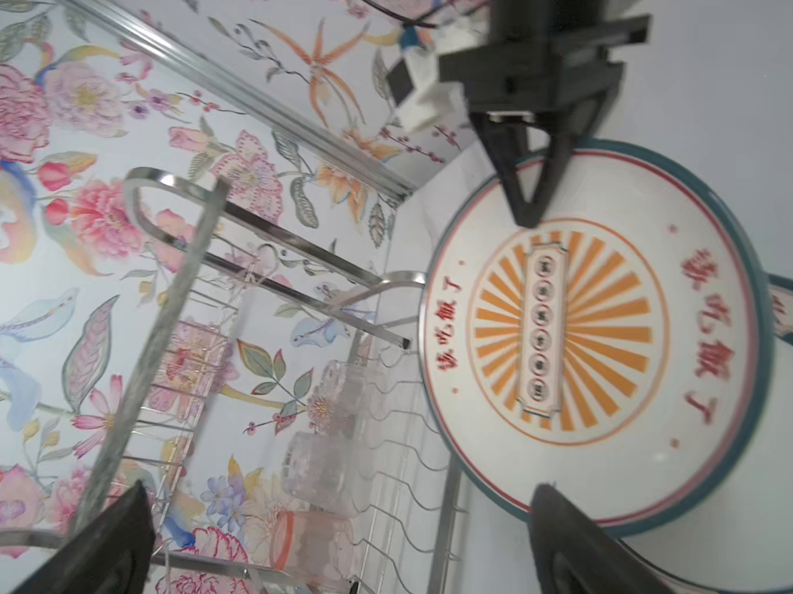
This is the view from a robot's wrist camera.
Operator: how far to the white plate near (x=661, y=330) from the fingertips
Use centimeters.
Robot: 18.3 cm
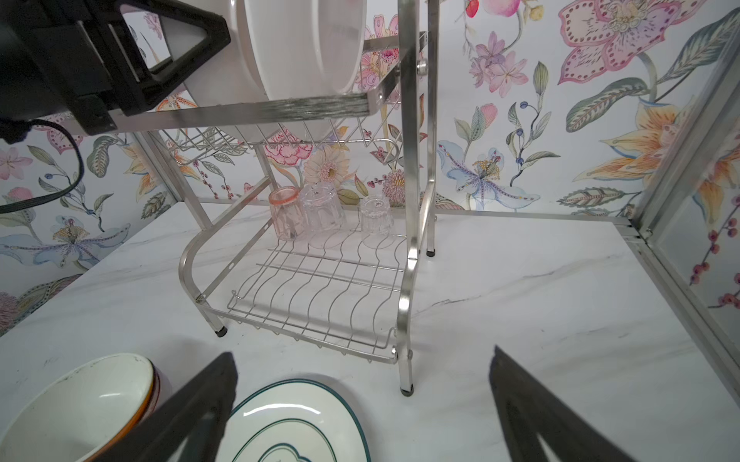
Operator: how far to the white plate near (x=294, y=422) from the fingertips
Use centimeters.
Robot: 29.4 cm
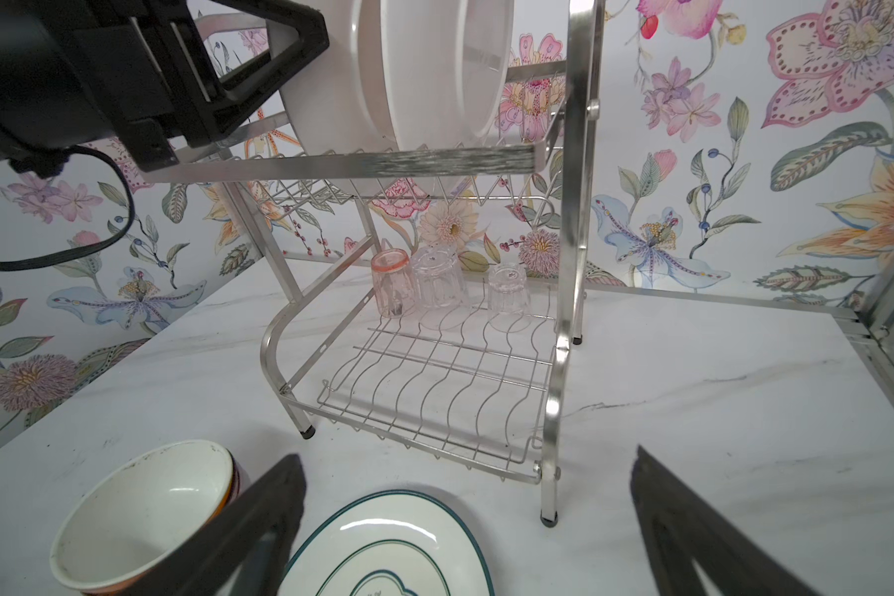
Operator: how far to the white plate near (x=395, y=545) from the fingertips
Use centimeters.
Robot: 29.9 cm
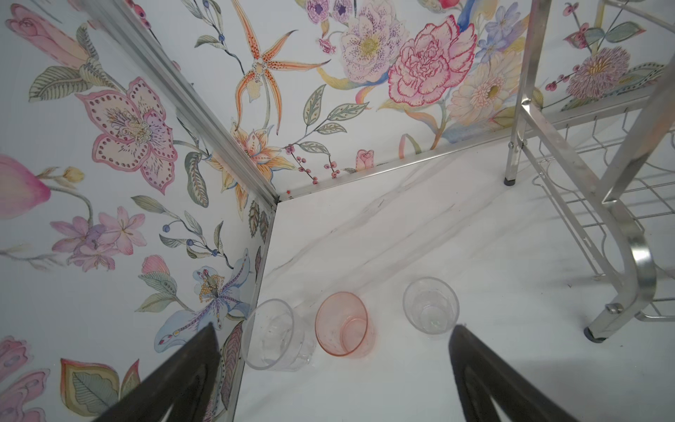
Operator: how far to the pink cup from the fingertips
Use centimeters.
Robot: 31.7 cm
